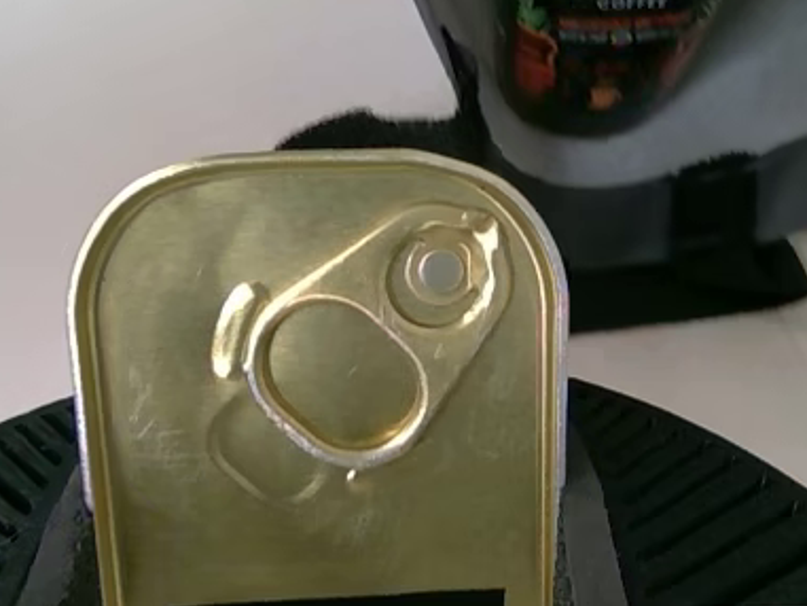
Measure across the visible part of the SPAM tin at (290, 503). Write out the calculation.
Real size ≈ 5.1 cm
Endpoints: (92, 503), (558, 503)
Apparent size = 558 − 92 = 466 px
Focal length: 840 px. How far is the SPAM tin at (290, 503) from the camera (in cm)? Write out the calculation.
Distance = focal length × real size / apparent size = 840 × 5.1 / 466 = 9.2 cm
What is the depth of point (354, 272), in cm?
8.9
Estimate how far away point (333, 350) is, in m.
0.09
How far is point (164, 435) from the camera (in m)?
0.09
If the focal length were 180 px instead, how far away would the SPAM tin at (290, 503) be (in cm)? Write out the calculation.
Distance = focal length × real size / apparent size = 180 × 5.1 / 466 = 2.0 cm
